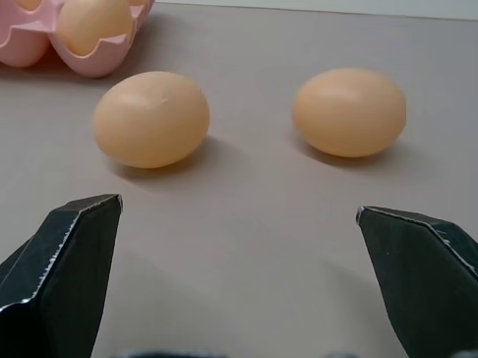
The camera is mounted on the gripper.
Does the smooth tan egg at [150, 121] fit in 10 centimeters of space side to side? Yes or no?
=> Yes.
